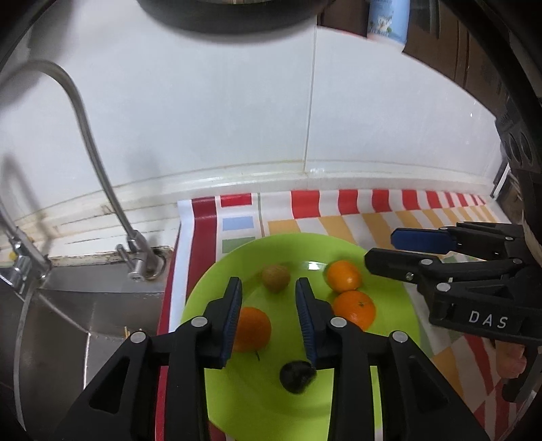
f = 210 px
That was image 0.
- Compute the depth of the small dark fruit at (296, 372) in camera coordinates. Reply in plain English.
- About 12.5 cm.
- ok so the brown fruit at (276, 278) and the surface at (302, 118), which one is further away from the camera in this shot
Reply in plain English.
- The farther one is the surface at (302, 118).
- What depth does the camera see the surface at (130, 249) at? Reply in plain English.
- Its depth is about 19.9 cm.
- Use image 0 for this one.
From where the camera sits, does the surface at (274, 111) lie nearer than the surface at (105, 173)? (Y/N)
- N.
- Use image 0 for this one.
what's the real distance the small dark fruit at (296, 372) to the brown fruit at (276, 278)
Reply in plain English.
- Estimated: 9.0 cm.
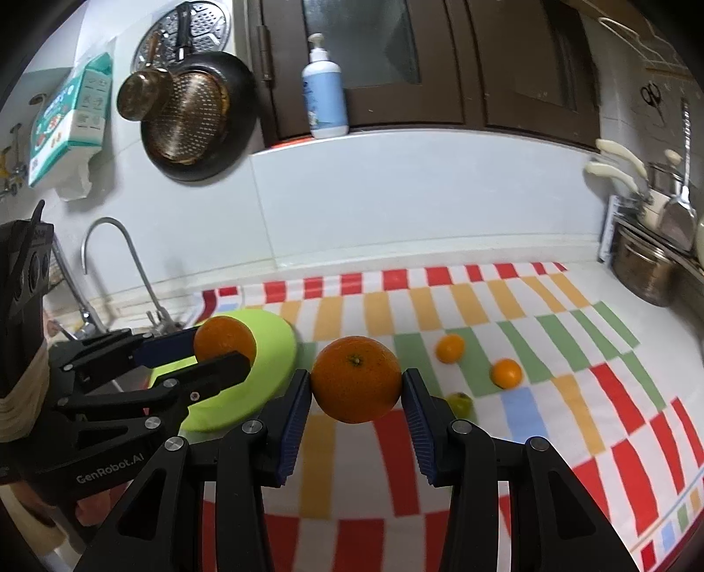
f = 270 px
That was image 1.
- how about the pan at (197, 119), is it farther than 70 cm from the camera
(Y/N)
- N.
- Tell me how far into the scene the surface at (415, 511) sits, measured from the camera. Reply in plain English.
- 16.5 cm.
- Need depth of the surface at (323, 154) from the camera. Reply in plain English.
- 36.6 cm from the camera.
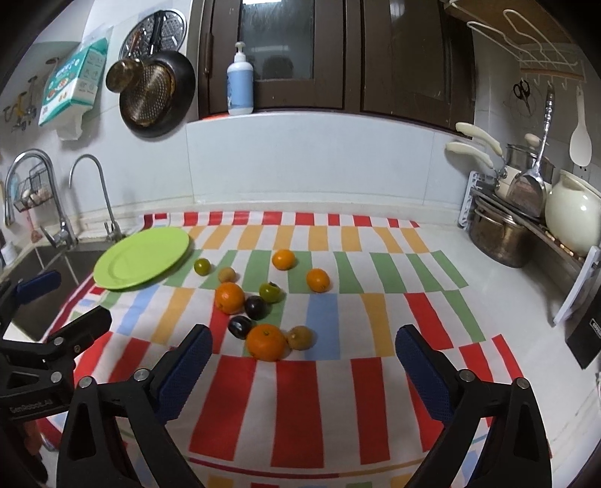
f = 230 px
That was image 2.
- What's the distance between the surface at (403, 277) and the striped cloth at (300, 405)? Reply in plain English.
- It comes to 26.1 cm.
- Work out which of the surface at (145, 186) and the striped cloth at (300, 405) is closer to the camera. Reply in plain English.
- The striped cloth at (300, 405) is the nearer one.
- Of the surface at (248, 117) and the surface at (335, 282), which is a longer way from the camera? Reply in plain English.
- The surface at (248, 117), I'd say.
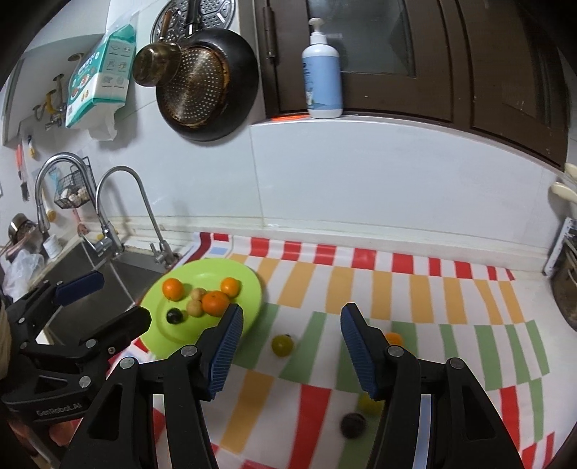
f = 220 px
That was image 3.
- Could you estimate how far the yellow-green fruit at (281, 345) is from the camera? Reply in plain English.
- That's 25.4 cm.
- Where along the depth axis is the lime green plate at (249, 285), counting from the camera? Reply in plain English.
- 35.0 cm.
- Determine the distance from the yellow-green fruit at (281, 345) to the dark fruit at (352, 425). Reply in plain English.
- About 13.0 cm, straight-line.
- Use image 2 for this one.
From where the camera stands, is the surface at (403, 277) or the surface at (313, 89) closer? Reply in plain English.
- The surface at (403, 277) is nearer.
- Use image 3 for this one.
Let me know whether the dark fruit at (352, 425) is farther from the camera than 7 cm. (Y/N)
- Y.
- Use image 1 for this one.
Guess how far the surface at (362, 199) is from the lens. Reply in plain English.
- Close to 40.8 cm.
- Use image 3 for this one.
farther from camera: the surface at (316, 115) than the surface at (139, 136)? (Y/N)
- N.
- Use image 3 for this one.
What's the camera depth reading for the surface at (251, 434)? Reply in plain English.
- Estimated at 17.4 cm.
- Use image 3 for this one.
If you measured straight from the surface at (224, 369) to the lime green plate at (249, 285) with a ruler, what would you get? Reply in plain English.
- About 27.5 cm.
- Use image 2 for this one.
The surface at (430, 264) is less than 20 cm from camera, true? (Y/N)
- N.
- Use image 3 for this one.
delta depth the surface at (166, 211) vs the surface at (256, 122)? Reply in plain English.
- The gap is 16.1 cm.
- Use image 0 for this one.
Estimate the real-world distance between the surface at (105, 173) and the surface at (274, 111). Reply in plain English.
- They're about 19.5 cm apart.
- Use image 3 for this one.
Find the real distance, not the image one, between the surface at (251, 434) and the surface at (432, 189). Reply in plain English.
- Estimated: 43.9 cm.
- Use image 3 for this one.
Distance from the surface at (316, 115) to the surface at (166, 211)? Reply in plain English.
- I get 43.9 cm.
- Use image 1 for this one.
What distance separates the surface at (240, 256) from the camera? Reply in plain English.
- About 45.5 cm.
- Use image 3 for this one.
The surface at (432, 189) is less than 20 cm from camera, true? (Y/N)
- N.
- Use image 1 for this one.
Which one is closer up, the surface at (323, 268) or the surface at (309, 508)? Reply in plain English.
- It's the surface at (309, 508).
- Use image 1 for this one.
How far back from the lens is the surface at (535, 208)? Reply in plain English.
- I'd estimate 41.0 cm.
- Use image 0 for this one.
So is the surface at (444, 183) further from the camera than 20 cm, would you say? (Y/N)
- Y.
